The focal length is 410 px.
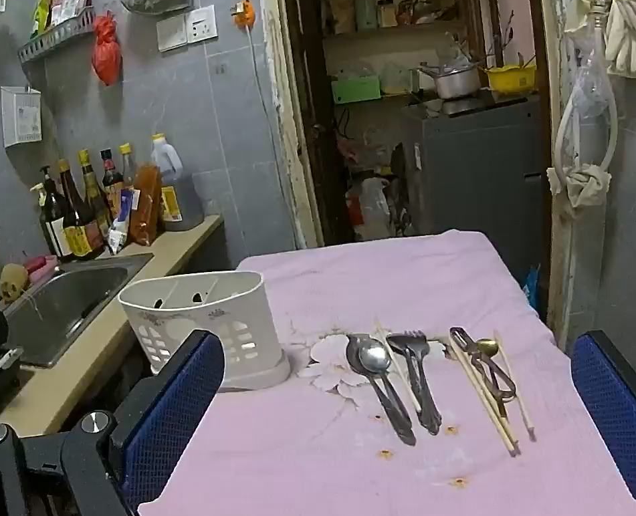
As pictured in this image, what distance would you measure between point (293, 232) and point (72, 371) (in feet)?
2.314

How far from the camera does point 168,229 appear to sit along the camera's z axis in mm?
1056

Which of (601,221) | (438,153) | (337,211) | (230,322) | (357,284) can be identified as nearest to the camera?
(230,322)

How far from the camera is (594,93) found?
0.698m

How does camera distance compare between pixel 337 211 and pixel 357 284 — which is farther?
pixel 337 211

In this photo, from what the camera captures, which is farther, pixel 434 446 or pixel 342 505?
pixel 434 446

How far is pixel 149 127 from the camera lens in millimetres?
1035

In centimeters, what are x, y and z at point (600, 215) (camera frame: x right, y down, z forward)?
(77.6, -10.5, 94.3)

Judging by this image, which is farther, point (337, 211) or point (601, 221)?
point (337, 211)

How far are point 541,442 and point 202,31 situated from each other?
1070 millimetres

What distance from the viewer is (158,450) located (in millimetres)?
76

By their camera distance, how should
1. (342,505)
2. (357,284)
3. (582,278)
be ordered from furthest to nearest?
1. (582,278)
2. (357,284)
3. (342,505)

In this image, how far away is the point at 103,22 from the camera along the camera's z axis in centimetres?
87.0

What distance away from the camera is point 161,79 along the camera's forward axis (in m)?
0.972

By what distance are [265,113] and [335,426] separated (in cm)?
80.9

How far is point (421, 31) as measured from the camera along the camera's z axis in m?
1.985

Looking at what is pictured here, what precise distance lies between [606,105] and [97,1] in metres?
1.378

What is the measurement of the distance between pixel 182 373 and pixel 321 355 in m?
0.429

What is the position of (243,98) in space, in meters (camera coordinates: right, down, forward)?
(-0.199, -0.393, 0.975)

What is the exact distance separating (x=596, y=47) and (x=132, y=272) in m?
1.127

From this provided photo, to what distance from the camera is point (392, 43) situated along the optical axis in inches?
80.27

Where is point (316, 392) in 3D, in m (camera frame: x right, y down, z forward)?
(-0.005, 0.150, 0.445)

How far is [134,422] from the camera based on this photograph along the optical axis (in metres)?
0.075
